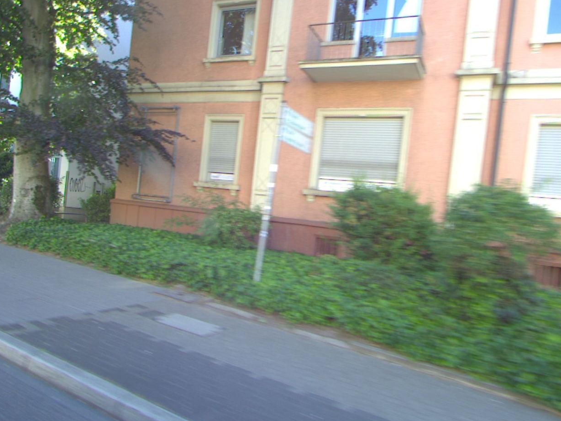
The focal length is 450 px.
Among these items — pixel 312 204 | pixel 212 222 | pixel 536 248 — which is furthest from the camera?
pixel 312 204

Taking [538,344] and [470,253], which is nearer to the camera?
[538,344]

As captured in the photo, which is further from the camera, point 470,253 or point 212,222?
point 212,222

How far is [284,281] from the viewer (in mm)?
6844

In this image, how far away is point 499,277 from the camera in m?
5.56

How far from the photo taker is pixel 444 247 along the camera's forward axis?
5325mm

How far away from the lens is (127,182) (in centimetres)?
1516

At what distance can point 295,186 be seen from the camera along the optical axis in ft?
39.4

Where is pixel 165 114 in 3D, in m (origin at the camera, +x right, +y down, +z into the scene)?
(-3.69, -2.94, 14.38)

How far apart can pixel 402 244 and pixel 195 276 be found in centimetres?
341

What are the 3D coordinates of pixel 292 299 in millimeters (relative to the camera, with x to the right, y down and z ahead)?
(162, 1181, 6179)

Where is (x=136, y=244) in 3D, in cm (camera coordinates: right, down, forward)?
(-305, 69, 936)

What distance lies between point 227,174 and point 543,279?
8.69 meters

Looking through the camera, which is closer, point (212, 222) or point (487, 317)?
point (487, 317)

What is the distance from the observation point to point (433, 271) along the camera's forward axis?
7.61 m

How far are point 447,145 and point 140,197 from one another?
956cm

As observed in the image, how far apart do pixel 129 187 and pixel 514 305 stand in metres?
12.6

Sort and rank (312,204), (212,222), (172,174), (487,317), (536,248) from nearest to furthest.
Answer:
(536,248) → (487,317) → (212,222) → (312,204) → (172,174)

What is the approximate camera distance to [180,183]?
14274 mm

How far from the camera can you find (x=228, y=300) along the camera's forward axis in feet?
21.8

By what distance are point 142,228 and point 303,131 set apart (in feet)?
25.4

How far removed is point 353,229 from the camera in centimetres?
808

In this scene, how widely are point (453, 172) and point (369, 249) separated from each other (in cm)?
378
